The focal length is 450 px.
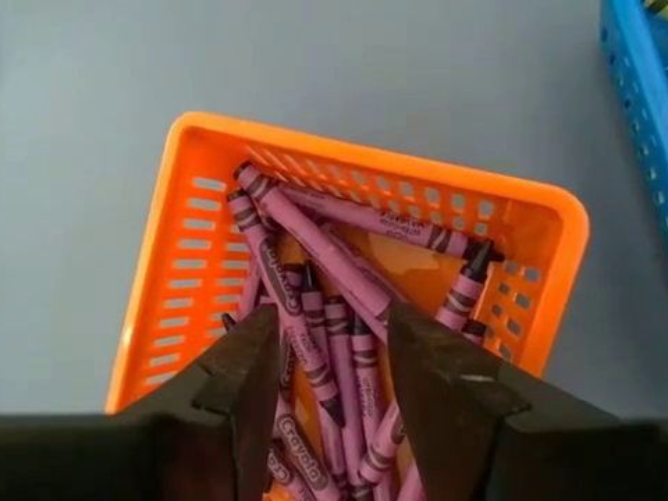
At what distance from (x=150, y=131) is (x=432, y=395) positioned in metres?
0.178

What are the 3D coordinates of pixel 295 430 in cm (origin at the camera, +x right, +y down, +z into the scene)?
(-1.4, 6.6, 16.6)

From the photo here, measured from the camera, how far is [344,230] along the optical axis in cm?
17.1

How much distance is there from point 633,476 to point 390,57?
0.516ft

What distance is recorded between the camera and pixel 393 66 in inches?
6.68

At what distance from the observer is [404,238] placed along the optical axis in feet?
0.514

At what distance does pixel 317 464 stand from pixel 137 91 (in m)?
0.181

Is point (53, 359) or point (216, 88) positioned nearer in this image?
point (216, 88)

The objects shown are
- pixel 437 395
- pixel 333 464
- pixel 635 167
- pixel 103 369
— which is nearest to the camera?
pixel 437 395

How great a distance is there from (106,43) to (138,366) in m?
0.163

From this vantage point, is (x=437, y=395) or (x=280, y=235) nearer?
(x=437, y=395)

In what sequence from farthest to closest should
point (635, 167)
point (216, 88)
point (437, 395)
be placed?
point (216, 88), point (635, 167), point (437, 395)

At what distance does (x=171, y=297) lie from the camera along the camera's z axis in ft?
0.488

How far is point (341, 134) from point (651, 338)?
12.1 cm

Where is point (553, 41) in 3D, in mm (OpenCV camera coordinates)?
(71, -68, 153)

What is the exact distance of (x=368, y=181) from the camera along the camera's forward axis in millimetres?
130

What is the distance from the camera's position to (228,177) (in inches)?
5.99

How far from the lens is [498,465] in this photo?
64 millimetres

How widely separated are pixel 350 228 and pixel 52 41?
7.57 inches

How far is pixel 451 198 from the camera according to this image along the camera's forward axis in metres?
0.120

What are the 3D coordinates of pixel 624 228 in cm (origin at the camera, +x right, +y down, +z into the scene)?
(8.9, -0.7, 14.8)

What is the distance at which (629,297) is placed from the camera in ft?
0.484
